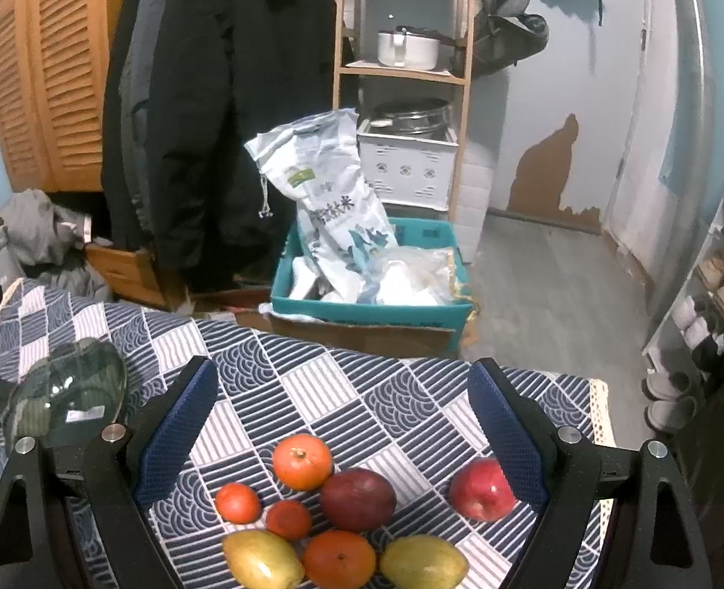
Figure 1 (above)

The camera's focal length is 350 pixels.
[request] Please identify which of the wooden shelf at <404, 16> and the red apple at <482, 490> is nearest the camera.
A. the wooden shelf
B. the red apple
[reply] B.
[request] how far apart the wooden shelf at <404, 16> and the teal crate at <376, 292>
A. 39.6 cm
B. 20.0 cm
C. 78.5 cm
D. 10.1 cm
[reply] C.
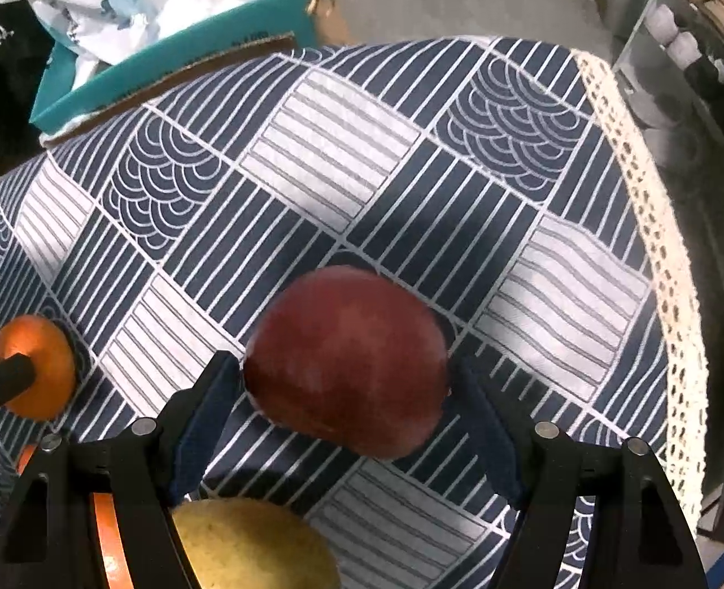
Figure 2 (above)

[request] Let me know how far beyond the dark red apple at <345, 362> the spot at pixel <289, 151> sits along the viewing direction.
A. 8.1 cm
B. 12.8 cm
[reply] A.
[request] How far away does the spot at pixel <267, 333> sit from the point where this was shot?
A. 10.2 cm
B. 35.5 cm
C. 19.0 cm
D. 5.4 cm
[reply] A.
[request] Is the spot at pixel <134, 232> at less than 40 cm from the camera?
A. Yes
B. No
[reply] A.
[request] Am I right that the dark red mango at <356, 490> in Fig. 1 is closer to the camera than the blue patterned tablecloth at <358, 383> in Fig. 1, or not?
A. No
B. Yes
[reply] B.
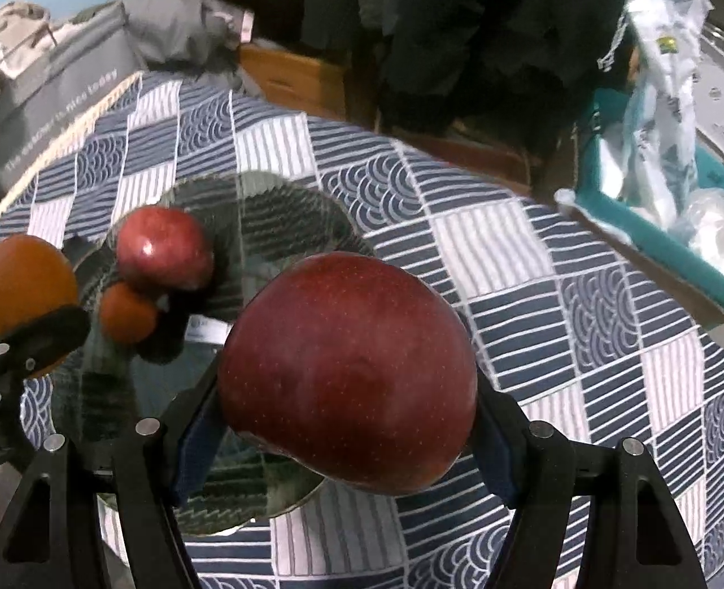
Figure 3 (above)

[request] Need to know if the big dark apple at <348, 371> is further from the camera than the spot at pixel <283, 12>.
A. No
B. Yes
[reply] A.
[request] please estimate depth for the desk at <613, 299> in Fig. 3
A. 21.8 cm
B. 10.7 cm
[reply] A.
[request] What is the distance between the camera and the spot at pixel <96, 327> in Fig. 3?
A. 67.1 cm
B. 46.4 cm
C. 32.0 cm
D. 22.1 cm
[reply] D.
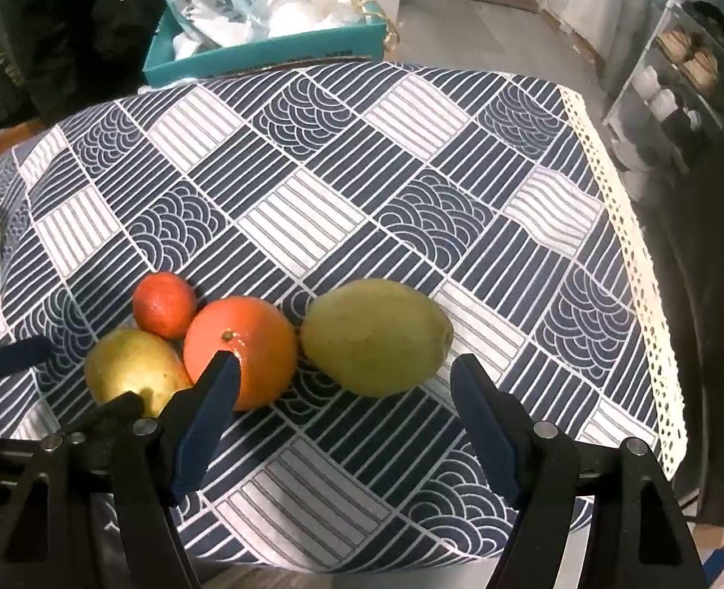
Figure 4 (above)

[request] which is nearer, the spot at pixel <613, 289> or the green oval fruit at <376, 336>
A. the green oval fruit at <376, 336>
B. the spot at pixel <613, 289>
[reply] A.
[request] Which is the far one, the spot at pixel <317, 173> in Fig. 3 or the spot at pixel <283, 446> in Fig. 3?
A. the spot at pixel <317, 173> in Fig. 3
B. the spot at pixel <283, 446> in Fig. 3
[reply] A.
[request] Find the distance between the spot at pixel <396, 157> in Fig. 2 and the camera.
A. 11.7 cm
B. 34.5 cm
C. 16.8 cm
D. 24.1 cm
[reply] C.
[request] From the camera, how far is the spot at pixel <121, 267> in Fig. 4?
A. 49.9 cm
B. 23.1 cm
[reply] B.
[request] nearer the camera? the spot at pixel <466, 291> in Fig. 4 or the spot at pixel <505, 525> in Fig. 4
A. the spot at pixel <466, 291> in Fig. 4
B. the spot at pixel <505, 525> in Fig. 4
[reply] B.
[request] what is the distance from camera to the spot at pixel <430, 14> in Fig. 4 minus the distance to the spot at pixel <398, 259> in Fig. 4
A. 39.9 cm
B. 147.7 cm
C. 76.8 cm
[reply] C.
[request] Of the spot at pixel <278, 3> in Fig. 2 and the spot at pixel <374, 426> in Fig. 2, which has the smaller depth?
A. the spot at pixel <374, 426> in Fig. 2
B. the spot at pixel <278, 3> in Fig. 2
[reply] A.
